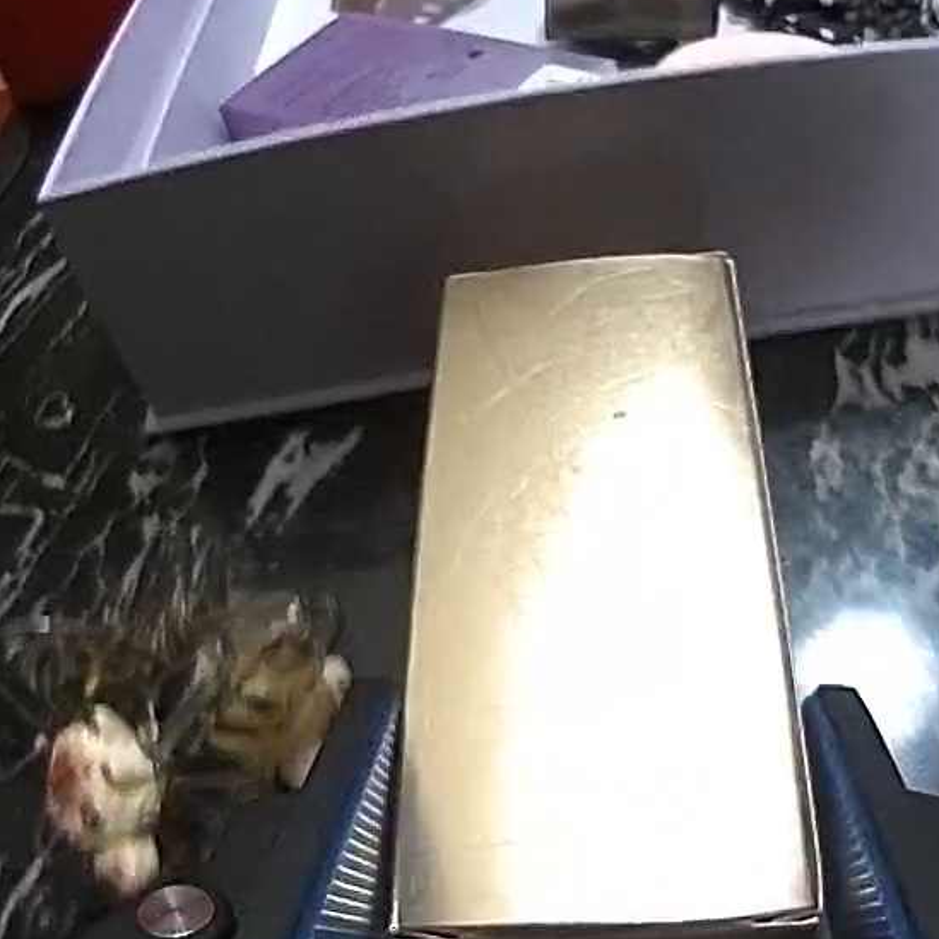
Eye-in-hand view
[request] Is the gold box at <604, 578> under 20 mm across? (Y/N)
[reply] N
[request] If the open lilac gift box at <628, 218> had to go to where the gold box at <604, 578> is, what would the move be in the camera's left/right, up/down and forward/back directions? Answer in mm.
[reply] Left: 4 mm, down: 53 mm, back: 51 mm
